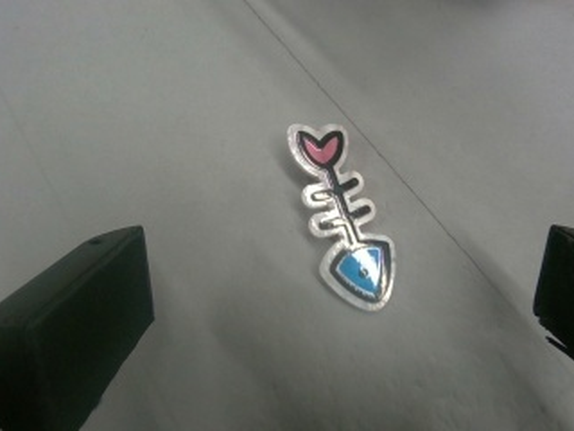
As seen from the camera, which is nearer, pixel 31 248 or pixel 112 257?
pixel 112 257

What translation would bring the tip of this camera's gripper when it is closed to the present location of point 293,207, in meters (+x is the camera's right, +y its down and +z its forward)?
(-0.012, -0.009, 0.008)

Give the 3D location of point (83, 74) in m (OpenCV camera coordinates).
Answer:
(-0.073, -0.051, 0.144)

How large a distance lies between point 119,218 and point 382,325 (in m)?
0.087

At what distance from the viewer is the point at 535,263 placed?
10.7 centimetres

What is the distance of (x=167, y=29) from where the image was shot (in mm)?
145

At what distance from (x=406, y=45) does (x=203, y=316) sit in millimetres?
111

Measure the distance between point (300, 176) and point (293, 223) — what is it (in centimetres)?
1.5

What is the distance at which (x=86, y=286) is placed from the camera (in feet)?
0.224

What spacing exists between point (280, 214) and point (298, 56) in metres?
0.058

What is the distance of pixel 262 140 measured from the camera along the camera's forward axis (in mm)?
128

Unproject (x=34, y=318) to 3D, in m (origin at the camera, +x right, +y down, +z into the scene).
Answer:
(-0.036, 0.015, 0.057)

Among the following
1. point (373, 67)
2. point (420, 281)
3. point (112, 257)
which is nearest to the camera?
point (112, 257)

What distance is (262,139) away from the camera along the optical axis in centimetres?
12.8

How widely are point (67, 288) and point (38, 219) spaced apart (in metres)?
0.078

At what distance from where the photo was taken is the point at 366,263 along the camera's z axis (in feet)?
0.362

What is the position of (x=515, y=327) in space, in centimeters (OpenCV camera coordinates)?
(6.3, 3.1, 10.3)

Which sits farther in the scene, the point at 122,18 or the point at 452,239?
the point at 122,18

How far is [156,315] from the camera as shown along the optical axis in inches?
4.55

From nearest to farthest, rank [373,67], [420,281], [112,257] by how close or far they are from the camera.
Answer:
[112,257], [420,281], [373,67]

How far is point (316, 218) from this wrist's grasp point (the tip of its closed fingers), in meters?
0.009

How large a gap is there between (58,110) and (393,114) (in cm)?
11.6

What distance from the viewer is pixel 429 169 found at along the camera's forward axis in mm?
119

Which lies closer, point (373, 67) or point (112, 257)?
point (112, 257)

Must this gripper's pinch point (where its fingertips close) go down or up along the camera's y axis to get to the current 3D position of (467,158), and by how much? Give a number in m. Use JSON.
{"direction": "up", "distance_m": 0.024}

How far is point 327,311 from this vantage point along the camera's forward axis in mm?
110

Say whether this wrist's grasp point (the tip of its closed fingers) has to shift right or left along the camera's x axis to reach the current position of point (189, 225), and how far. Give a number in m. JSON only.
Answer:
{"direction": "left", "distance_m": 0.044}
